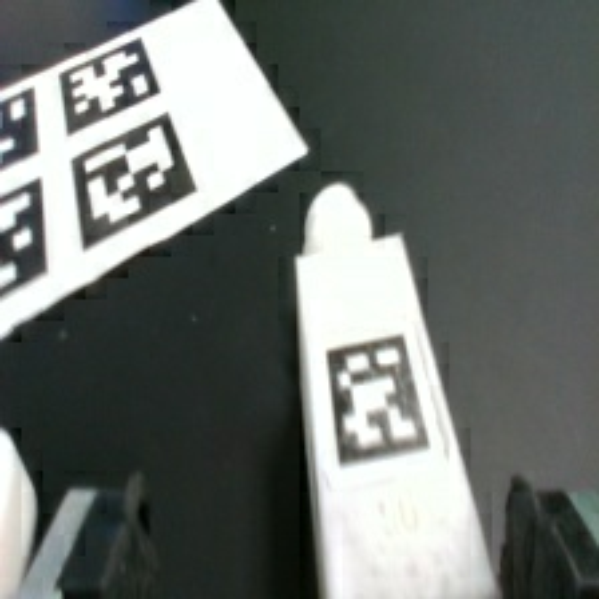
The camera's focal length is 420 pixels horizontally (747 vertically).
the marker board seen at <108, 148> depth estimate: 206 millimetres.
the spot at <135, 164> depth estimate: 199 millimetres.
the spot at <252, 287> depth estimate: 158 millimetres.
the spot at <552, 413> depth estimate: 126 millimetres.
